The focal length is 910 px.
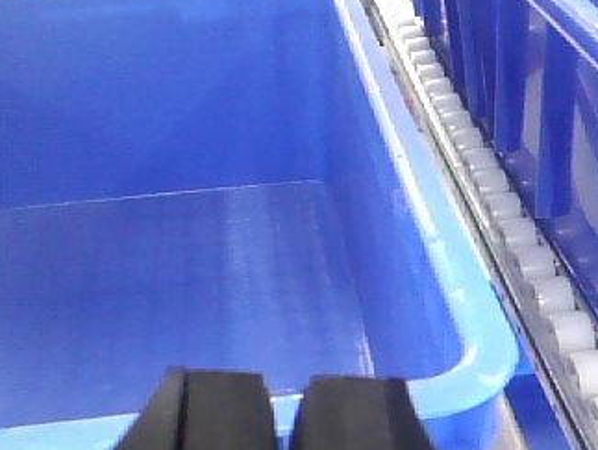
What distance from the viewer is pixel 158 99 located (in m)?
0.618

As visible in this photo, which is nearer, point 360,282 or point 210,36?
point 360,282

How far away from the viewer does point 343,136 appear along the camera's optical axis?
0.542m

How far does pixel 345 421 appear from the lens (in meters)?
0.107

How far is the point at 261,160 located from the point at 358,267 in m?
0.150

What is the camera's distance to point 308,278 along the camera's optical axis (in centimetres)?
56.1

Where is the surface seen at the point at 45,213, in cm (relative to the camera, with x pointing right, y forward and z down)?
(-17.9, 63.9, -0.8)

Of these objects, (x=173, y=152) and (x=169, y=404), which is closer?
(x=169, y=404)

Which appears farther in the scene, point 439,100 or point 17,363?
point 439,100

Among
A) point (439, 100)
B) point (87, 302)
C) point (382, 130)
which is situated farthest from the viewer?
point (439, 100)

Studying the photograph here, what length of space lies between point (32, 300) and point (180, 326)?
0.099 metres

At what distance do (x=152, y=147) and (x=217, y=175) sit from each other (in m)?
0.050

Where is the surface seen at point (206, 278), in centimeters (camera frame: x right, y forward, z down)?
(-5.8, 56.7, 3.4)

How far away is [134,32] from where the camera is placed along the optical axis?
595 millimetres

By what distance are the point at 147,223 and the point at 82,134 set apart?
0.249 feet

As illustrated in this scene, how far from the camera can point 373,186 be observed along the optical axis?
0.438m

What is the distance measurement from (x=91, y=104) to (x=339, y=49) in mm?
188

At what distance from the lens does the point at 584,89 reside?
0.505m

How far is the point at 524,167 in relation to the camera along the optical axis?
63.3 cm

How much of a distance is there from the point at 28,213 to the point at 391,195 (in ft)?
1.134

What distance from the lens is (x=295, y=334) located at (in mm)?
519

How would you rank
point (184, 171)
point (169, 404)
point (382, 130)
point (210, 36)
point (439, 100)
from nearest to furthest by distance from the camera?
point (169, 404), point (382, 130), point (210, 36), point (184, 171), point (439, 100)

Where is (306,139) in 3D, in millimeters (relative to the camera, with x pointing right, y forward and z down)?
(5, 640, -60)
